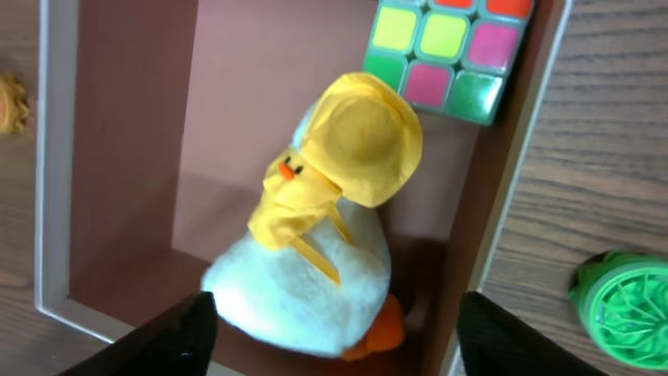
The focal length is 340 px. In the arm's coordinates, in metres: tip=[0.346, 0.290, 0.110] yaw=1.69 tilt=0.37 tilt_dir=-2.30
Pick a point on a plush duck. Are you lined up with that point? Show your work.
Plush duck: pixel (313, 240)
Spot straight below the gripper: (362, 248)
Error right in the picture ≈ -0.020 m
Error up in the picture ≈ 0.003 m
Picture right, in the arm's axes = (cos(yaw), sin(yaw)) = (cos(1.69), sin(1.69)) = (-0.119, 0.993)
Picture up, in the arm's axes = (-sin(yaw), cos(yaw)) = (-0.993, -0.119)
Move = error right × picture right + error up × picture up = -0.020 × (-0.119, 0.993) + 0.003 × (-0.993, -0.119) = (-0.001, -0.020) m
New position = tip + move = (0.346, 0.290) + (-0.001, -0.020) = (0.345, 0.270) m
Length of the move = √((-0.001)² + (-0.020)²) = 0.02002 m
Lined up (within 0.02 m)? 0.02002 ≥ 0.02, so no
